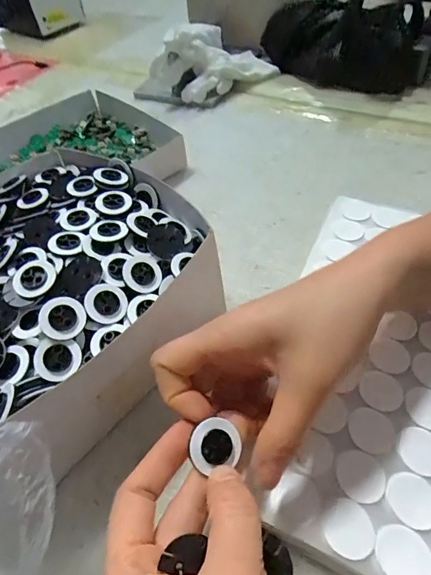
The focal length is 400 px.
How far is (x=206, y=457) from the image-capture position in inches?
7.52

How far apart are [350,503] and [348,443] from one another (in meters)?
0.033

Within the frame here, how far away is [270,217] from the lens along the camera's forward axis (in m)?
0.415

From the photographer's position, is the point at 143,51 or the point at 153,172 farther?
the point at 143,51

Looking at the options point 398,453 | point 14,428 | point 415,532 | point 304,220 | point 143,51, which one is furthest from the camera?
point 143,51

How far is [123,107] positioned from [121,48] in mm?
508

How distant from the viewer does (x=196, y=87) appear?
0.559 meters

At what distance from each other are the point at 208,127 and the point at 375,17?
0.298m

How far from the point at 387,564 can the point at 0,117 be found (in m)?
0.746

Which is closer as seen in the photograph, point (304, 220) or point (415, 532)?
point (415, 532)

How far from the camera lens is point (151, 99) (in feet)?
1.986

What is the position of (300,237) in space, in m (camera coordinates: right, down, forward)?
(0.086, -0.050, 0.398)

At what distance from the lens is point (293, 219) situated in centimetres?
41.6

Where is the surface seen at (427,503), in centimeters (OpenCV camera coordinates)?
(11.6, 11.8, 21.6)

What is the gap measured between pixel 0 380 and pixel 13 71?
729 millimetres

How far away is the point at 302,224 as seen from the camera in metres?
0.409

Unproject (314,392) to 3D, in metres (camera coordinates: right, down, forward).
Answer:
(0.047, 0.050, 0.188)

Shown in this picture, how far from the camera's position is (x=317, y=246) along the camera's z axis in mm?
354

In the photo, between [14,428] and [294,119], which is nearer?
[14,428]

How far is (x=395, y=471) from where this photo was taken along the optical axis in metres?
0.228

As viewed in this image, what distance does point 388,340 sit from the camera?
0.930 feet

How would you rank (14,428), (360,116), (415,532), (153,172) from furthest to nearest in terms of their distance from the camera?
(360,116) > (153,172) > (415,532) > (14,428)

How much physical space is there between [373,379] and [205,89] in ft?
1.548
